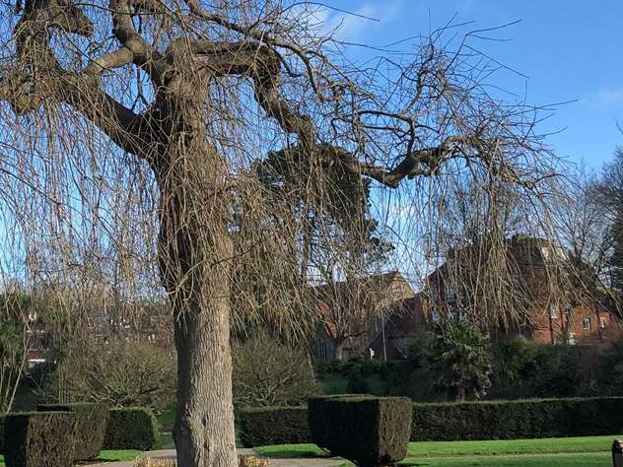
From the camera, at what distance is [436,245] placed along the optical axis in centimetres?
751

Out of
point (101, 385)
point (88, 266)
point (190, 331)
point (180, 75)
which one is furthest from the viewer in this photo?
point (101, 385)

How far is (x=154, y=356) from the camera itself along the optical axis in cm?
3227

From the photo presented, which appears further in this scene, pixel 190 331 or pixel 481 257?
pixel 190 331

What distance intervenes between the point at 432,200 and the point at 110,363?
2361 cm

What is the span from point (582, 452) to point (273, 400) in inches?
535

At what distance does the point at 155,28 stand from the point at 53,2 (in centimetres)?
80

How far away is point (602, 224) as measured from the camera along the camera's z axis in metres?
34.7

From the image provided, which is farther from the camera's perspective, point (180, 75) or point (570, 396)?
point (570, 396)

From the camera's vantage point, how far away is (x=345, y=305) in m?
7.79

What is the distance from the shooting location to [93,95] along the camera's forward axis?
6128mm

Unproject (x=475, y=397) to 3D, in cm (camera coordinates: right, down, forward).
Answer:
(535, 541, 3506)

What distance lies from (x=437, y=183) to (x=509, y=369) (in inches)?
1135

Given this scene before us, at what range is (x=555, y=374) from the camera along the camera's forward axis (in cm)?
3560

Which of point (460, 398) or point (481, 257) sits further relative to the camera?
point (460, 398)

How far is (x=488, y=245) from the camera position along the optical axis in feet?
25.8

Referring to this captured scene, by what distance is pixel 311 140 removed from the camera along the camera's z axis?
7.48 m

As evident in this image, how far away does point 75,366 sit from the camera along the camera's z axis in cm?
3088

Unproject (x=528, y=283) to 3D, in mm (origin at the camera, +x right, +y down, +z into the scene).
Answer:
(1752, 395, 8635)

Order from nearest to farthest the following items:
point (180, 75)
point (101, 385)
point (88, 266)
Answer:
point (88, 266) < point (180, 75) < point (101, 385)

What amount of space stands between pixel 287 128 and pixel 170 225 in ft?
3.87

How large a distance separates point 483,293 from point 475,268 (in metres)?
0.21

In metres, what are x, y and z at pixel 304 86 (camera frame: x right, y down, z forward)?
(-0.06, -1.20, 8.24)
